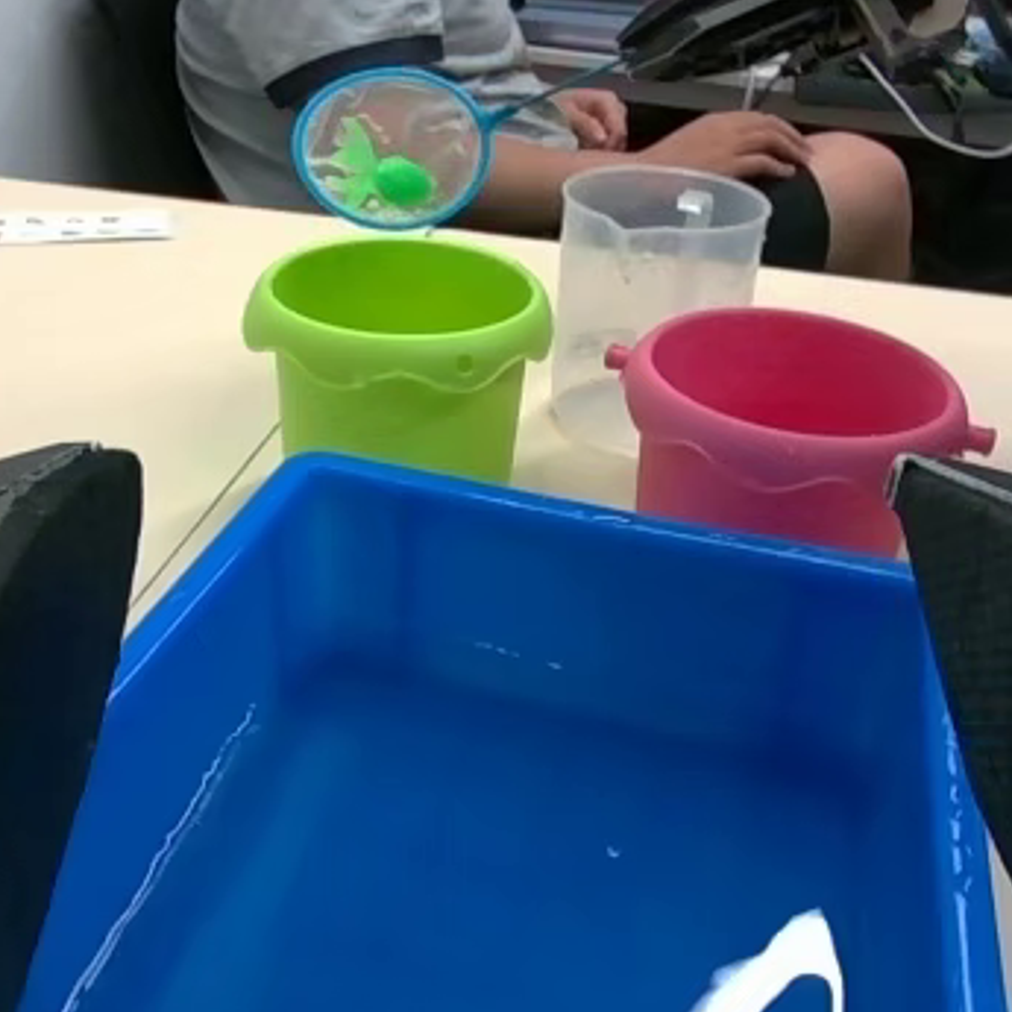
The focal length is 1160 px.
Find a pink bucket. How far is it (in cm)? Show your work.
Position in the image: (772, 444)
Edge pixels: (624, 395), (954, 454)
Apparent span = sqrt((954 - 624)^2 + (454 - 395)^2) = 335 px
Physical span: about 10.8 cm
Depth = focal length * physical span / apparent span = 1160 * 10.8 / 335 = 37.4 cm
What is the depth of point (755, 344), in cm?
45.5
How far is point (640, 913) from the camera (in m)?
0.287
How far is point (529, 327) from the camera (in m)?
0.441
